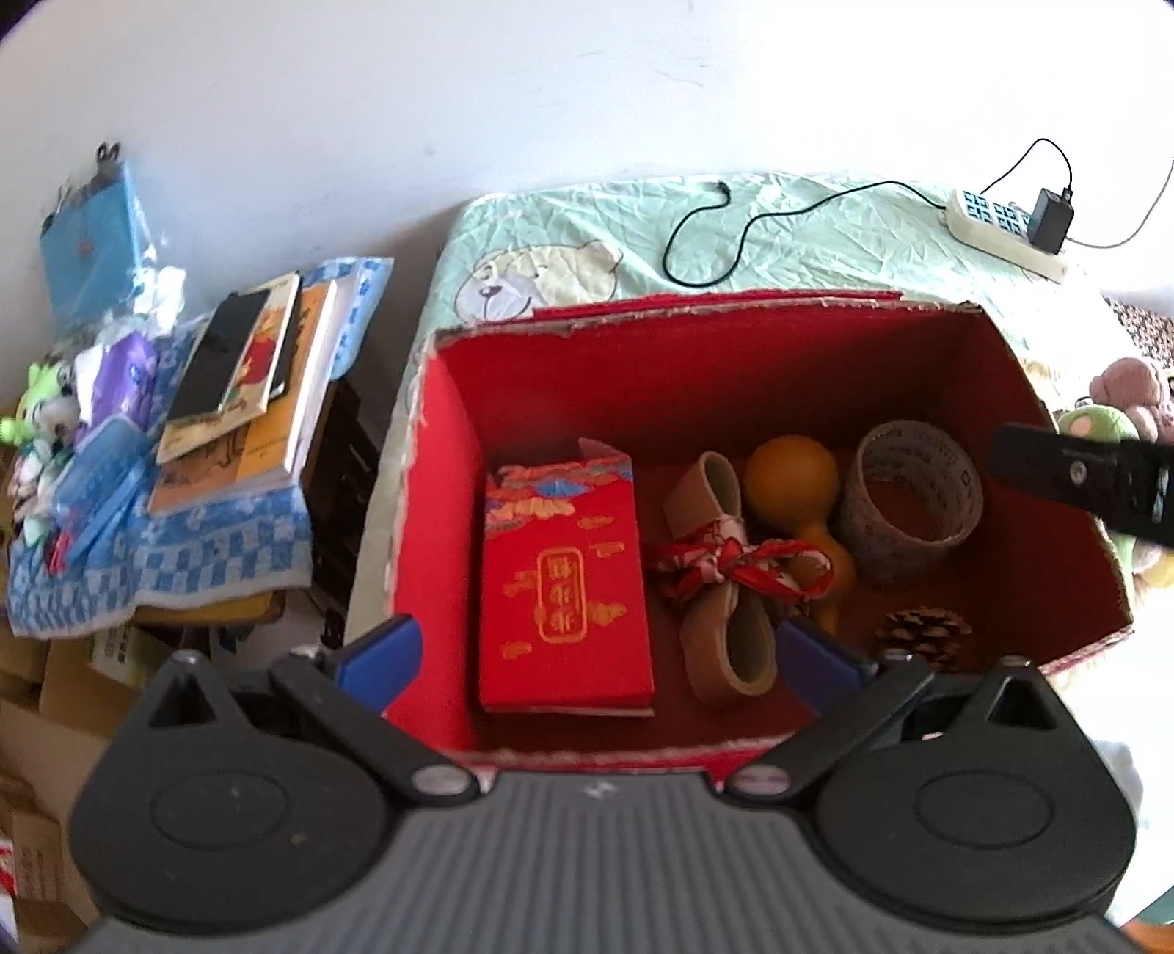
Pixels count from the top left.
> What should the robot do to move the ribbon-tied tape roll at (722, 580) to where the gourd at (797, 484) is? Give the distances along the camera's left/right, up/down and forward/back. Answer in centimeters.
4.5 centimeters right, then 4.5 centimeters up, then 2.1 centimeters forward
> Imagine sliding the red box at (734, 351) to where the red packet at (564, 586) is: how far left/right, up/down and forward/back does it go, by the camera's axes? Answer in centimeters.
8.5 centimeters left, then 11.6 centimeters down, then 0.6 centimeters back
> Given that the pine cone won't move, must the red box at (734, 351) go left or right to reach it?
Right
